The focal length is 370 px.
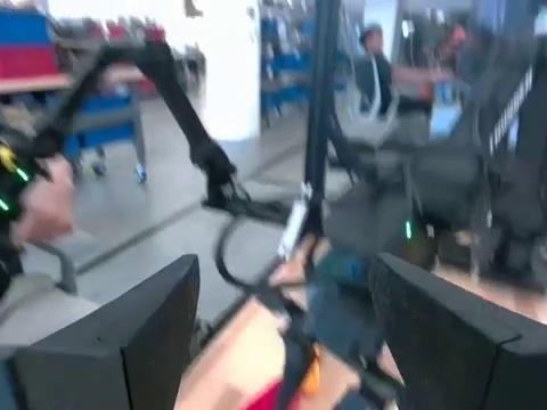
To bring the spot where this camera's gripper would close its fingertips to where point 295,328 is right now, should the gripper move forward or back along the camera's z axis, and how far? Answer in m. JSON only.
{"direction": "forward", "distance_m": 0.219}

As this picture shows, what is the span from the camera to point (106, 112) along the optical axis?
296.1cm

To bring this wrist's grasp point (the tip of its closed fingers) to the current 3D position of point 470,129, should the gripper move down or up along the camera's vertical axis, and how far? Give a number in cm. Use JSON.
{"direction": "up", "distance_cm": 9.3}

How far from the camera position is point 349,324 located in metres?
0.271

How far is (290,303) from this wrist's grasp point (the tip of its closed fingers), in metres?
0.248

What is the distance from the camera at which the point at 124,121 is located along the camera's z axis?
10.318ft

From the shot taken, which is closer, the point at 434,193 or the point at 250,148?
the point at 434,193

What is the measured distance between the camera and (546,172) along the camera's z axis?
21.23 inches

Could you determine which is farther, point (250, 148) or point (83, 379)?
point (250, 148)

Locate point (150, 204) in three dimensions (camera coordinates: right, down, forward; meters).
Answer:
(-1.020, -0.005, 2.997)

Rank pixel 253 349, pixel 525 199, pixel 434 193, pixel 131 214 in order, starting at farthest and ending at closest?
pixel 131 214 > pixel 525 199 > pixel 253 349 > pixel 434 193

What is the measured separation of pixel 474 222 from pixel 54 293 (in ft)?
3.099

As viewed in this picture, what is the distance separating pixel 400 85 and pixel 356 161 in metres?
3.235

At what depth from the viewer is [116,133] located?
10.326 ft

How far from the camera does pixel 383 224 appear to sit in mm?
270

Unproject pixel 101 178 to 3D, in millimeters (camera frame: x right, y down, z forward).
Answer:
(-1687, -263, 3505)

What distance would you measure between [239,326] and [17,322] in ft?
1.914

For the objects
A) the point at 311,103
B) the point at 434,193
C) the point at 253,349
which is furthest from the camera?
the point at 311,103

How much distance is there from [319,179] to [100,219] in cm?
244.0

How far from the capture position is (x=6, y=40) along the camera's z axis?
2.103m

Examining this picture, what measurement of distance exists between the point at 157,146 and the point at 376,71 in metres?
2.714

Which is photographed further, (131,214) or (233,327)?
(131,214)

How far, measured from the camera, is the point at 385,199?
11.11 inches

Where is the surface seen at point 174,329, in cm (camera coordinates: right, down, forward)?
(-2.2, 2.8, 8.2)

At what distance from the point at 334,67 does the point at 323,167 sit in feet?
0.610

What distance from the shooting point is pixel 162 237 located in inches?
98.17

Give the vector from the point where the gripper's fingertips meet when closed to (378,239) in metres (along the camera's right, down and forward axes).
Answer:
(0.071, 0.006, 0.157)
